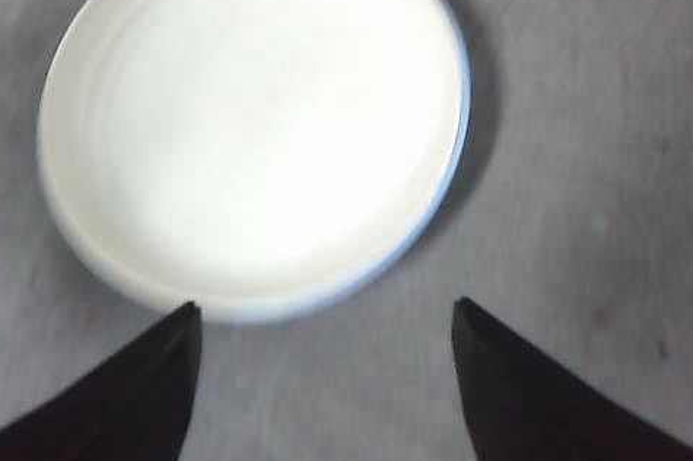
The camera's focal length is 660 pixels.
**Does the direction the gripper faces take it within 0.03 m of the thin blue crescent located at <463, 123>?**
nope

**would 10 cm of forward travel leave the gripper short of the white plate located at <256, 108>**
yep

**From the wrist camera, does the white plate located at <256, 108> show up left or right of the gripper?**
left

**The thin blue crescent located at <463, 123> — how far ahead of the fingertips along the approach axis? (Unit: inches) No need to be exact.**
6 in

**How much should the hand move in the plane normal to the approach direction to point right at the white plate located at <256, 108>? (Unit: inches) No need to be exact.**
left: 1 in, then down: 1 in

